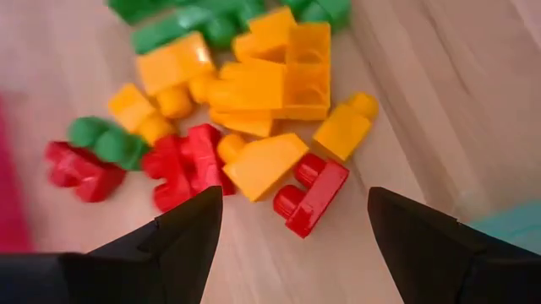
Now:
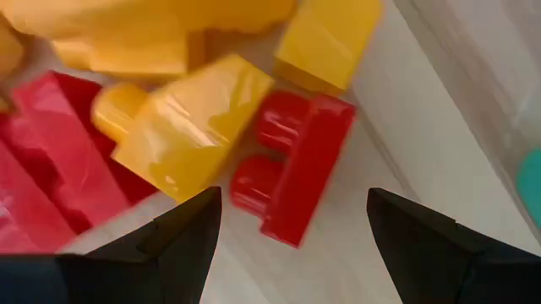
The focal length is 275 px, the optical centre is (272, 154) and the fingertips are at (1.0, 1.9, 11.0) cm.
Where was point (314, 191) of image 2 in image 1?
[318, 210]
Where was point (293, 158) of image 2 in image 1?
[311, 190]
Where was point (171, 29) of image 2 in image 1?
[265, 116]
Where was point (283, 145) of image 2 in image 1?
[308, 182]
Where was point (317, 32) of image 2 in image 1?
[335, 130]
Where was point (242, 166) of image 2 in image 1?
[283, 190]
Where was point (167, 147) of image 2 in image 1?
[249, 171]
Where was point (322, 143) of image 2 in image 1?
[328, 186]
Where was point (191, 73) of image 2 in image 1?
[270, 137]
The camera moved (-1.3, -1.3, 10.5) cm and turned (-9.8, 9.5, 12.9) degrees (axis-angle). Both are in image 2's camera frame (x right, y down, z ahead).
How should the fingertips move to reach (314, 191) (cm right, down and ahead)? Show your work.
Same point in image 1: (318, 210)
Lens distortion: small
Corrected for the turn = (318, 210) rotated by (9.8, -9.5, -12.9) degrees = (278, 156)
Parallax in x = 278 - 314 = -36 px
Pixels from centre = 278 - 272 = 6 px
Depth = (focal length * move right - pixels from centre * move ahead) / parallax = (275 * (-1.3) - 6 * 10.5) / (-36) = (-357.5 - 63) / (-36) = -420.5 / (-36) = 11.7 cm
Right of the camera = (x - centre x) * depth / focal length = (314 - 272) * 11.7 / 275 = 1.8 cm
Down from the camera = (y - centre y) * depth / focal length = (191 - 154) * 11.7 / 275 = 1.6 cm
Offset = (right, down, depth) - fingertips = (1.8, 1.6, 11.7) - (1.0, 1.9, 11.0) = (0.8, -0.3, 0.7) cm
If I closed now, would that point be between the fingertips? maybe
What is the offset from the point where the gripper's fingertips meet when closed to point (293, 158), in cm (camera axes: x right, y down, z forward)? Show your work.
Same point in image 1: (311, 190)
Lens distortion: small
Corrected for the turn = (311, 190) rotated by (9.8, -9.5, -12.9) degrees = (267, 139)
Parallax in x = 267 - 293 = -26 px
Pixels from centre = 267 - 272 = -5 px
Depth = (focal length * move right - pixels from centre * move ahead) / parallax = (275 * (-1.3) - (-5) * 10.5) / (-26) = (-357.5 - (-52.5)) / (-26) = -305 / (-26) = 11.7 cm
Right of the camera = (x - centre x) * depth / focal length = (293 - 272) * 11.7 / 275 = 0.9 cm
Down from the camera = (y - centre y) * depth / focal length = (158 - 154) * 11.7 / 275 = 0.2 cm
Offset = (right, down, depth) - fingertips = (0.9, 0.2, 11.7) - (1.0, 1.9, 11.0) = (-0.1, -1.7, 0.7) cm
If I closed now, would that point be between the fingertips? maybe
